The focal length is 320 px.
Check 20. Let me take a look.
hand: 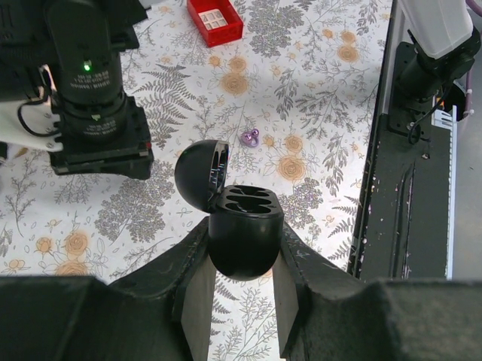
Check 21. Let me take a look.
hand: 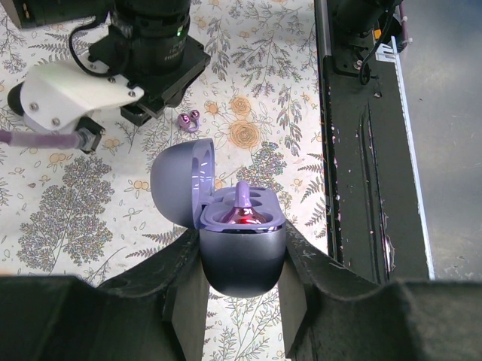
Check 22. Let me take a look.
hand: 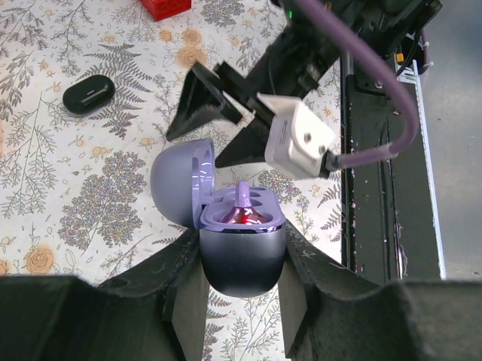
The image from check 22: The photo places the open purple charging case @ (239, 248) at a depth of 9 centimeters.
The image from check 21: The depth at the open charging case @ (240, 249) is 9 centimeters.
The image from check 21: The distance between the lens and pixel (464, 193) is 46 centimeters.
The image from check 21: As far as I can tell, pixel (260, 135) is 43 centimeters from the camera.
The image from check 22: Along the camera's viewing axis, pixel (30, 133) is 41 centimeters out.
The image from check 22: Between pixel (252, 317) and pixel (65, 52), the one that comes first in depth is pixel (252, 317).
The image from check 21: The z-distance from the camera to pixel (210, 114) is 42 centimeters.
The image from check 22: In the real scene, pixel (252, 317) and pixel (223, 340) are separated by 4 centimeters, point to point.
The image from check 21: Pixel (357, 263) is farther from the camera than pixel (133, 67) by 13 centimeters.
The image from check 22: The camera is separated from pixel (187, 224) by 10 centimeters.
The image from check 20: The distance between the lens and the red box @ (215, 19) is 58 centimeters.
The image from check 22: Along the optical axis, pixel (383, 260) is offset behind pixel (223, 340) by 6 centimeters.
